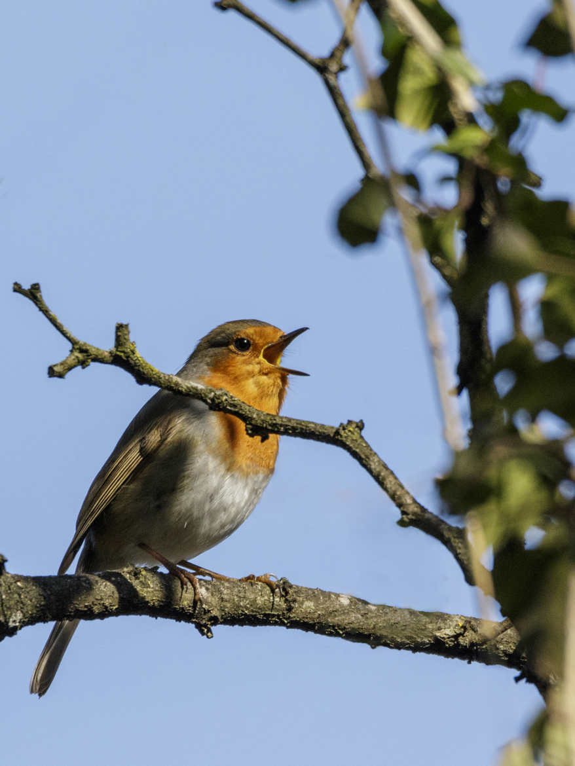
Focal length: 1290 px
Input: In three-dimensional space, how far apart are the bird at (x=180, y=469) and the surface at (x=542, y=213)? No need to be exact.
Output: 9 inches
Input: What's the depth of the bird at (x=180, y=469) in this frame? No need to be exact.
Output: 15 inches
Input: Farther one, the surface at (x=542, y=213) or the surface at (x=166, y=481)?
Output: the surface at (x=166, y=481)
